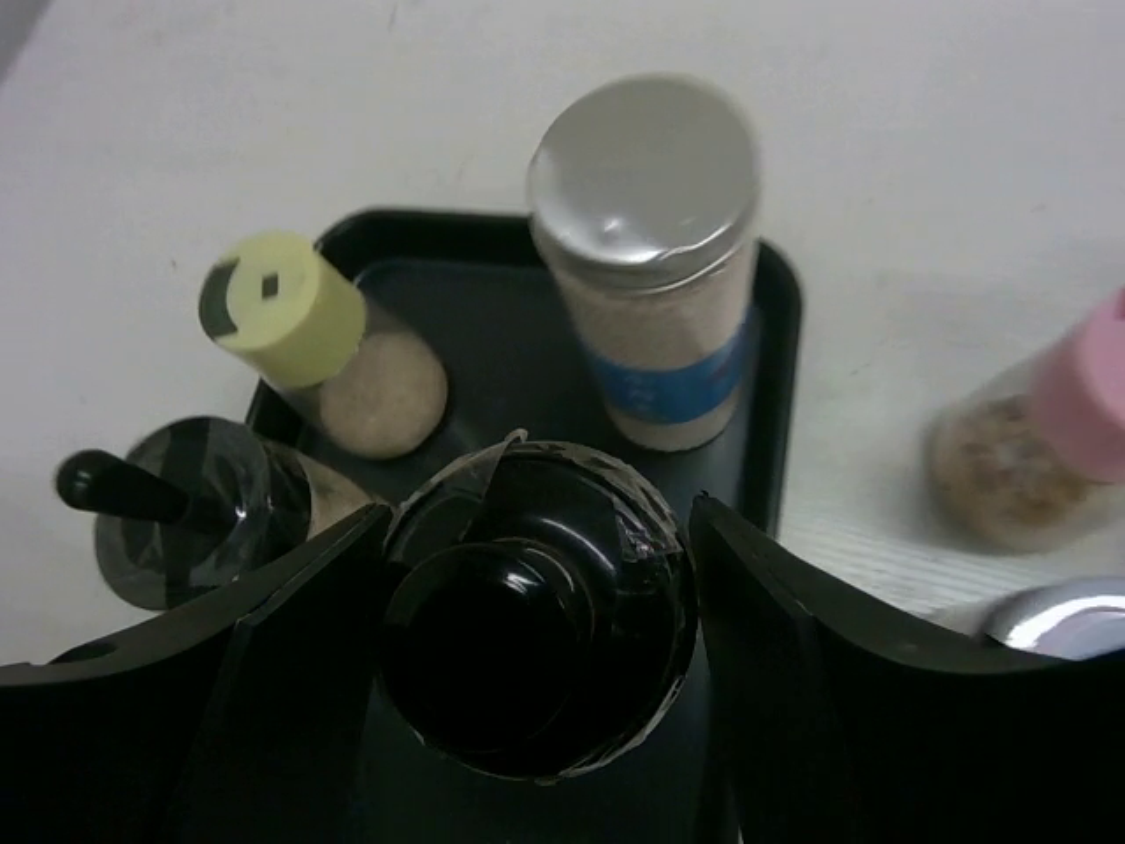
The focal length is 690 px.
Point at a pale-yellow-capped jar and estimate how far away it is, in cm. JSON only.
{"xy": [348, 368], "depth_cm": 25.8}
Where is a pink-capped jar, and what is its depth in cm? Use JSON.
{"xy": [1029, 452], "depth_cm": 21.3}
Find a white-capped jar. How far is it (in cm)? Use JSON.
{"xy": [642, 174], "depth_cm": 17.0}
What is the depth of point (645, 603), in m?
0.120
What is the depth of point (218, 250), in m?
0.391
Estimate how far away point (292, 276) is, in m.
0.235
